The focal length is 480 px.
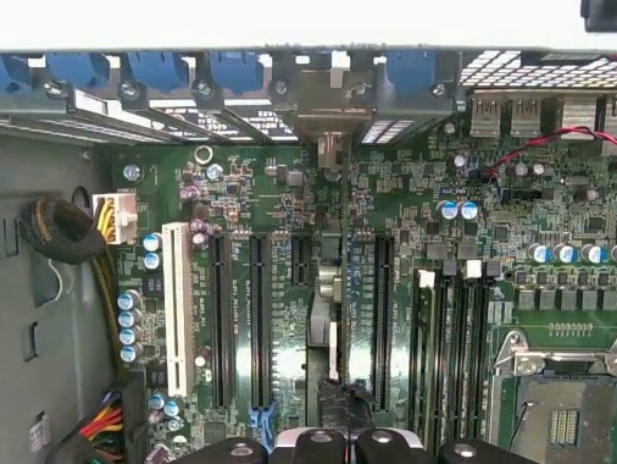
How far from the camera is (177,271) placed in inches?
9.13

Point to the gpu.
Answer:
(328, 316)

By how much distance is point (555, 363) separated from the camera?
0.236 m

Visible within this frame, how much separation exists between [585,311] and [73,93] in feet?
0.788

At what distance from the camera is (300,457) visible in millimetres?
97

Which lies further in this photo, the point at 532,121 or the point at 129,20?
the point at 532,121

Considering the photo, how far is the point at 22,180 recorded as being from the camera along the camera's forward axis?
186mm

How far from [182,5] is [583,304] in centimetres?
22.5

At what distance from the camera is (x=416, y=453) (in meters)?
0.100

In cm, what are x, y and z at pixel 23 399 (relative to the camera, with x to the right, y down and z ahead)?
(-11.2, 6.6, 18.6)

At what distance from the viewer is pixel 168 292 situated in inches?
9.18

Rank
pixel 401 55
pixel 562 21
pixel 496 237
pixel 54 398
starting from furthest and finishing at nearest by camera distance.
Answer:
1. pixel 496 237
2. pixel 54 398
3. pixel 401 55
4. pixel 562 21

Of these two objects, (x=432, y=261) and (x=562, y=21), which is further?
(x=432, y=261)

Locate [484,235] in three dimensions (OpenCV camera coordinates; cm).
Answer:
(8.7, 0.2, 23.5)

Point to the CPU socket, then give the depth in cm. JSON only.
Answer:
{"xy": [565, 410], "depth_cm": 23.9}

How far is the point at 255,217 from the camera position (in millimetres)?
241

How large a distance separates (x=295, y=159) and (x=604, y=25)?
165 millimetres

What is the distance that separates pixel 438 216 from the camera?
23.5cm

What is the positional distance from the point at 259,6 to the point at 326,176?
0.153m
